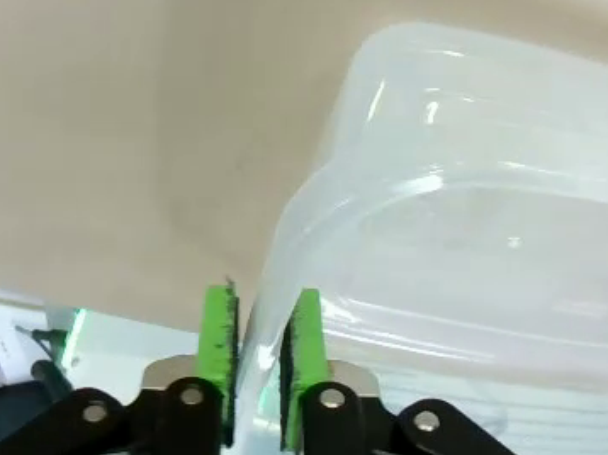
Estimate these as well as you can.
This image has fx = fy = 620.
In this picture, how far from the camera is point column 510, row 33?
About 18.6 cm.
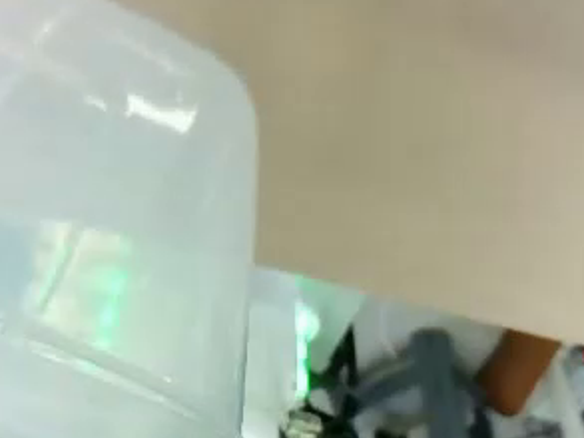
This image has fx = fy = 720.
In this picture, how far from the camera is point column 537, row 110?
About 30.1 cm.
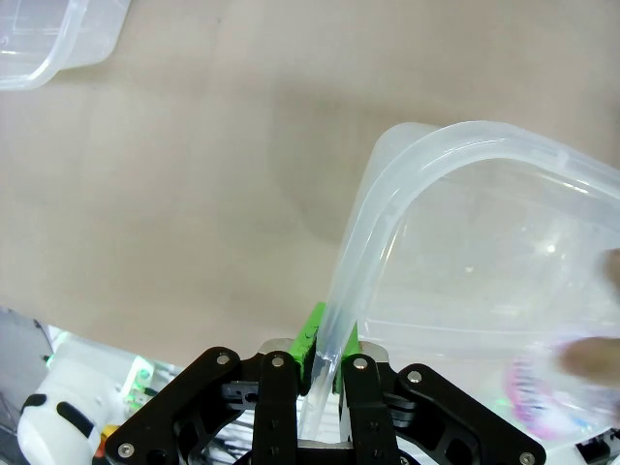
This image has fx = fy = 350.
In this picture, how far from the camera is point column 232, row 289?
About 31.5 cm.
